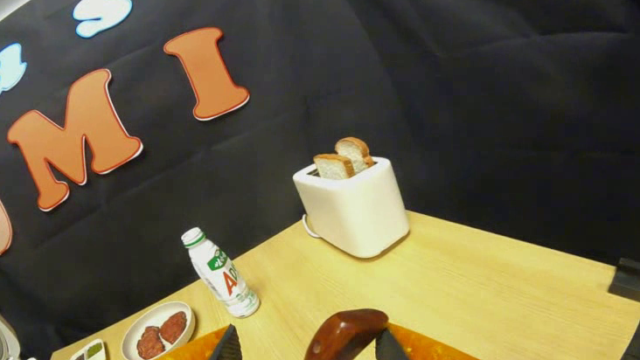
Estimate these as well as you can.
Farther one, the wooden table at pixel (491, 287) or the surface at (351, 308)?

surface at (351, 308)

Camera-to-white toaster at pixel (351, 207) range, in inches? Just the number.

16.0

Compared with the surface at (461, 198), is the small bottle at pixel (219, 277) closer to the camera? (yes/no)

Yes

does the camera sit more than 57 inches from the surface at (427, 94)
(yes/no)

No

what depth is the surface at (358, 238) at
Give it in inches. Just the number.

16.9

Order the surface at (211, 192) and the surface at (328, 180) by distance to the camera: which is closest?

surface at (328, 180)

